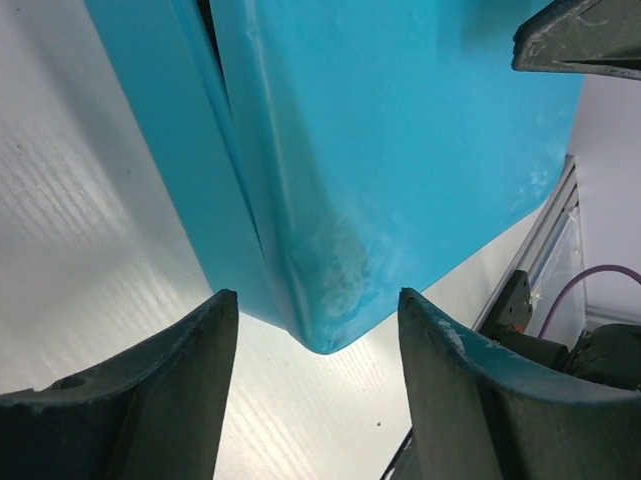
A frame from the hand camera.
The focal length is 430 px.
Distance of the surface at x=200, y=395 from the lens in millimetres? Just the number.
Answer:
100
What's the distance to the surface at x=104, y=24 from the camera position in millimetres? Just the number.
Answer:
143
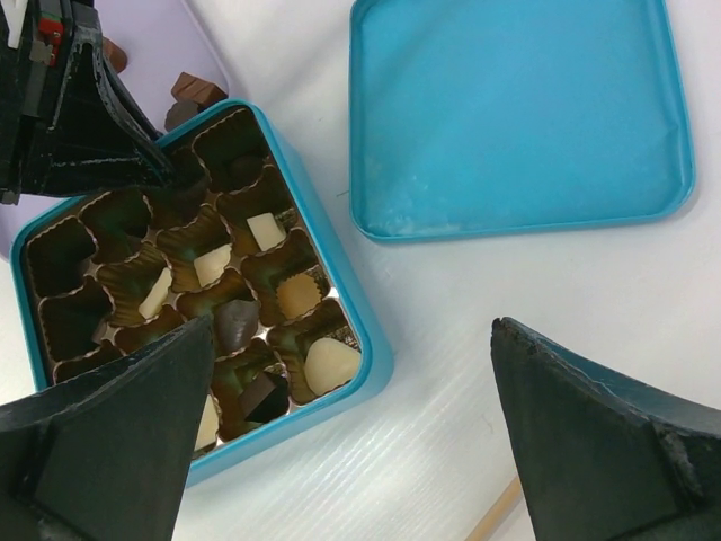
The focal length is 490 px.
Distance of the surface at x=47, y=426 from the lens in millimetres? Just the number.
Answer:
69
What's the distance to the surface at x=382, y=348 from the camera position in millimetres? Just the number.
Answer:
252
